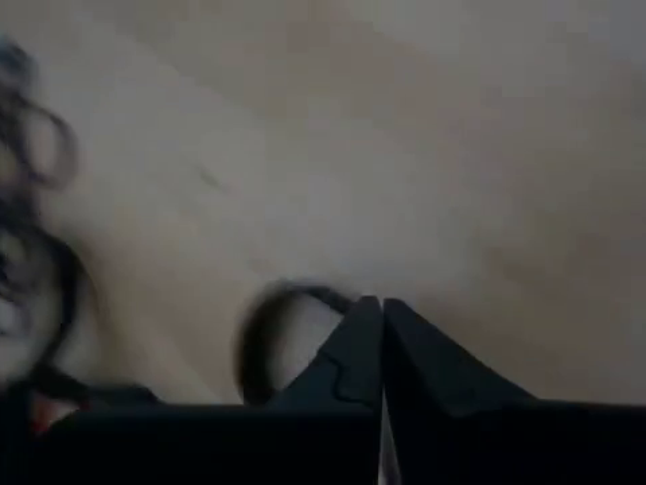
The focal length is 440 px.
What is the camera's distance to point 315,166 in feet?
0.458

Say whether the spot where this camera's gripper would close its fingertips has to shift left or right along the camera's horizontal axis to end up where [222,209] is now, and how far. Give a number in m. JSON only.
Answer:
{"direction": "left", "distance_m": 0.048}

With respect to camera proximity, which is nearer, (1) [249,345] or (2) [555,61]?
(2) [555,61]

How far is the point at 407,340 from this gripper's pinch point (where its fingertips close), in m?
0.030

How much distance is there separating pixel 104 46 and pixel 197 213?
0.091 metres

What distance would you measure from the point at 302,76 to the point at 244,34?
0.031 m

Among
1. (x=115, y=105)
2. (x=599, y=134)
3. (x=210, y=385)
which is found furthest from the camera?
(x=115, y=105)

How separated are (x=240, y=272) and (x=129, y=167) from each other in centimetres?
6.8

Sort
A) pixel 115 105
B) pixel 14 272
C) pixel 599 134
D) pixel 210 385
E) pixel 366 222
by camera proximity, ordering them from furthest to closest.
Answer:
pixel 14 272 > pixel 115 105 > pixel 210 385 > pixel 366 222 > pixel 599 134

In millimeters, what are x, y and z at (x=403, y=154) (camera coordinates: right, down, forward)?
(23, -26, 127)

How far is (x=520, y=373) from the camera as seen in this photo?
110 mm

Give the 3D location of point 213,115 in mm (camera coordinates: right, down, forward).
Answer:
(-40, -46, 159)

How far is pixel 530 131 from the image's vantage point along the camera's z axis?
0.370 ft

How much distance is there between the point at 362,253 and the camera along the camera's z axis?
5.15 inches

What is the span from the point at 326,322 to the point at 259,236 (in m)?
0.037

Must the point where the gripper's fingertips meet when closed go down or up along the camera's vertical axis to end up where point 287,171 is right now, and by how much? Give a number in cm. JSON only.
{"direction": "up", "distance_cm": 4.2}

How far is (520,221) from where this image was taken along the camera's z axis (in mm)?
112

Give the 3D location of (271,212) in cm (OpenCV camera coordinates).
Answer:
(-1.7, -1.0, 14.6)

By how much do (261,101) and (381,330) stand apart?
9.8 centimetres

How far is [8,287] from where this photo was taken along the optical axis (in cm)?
20.4

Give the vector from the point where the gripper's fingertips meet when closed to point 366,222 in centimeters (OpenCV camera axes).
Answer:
(0.0, -2.5, 2.2)

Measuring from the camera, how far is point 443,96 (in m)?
0.123

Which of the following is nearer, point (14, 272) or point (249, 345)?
point (249, 345)

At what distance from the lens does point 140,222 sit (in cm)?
17.1

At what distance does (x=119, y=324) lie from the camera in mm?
172

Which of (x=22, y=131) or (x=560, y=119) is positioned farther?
(x=22, y=131)

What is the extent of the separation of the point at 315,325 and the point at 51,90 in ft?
0.546
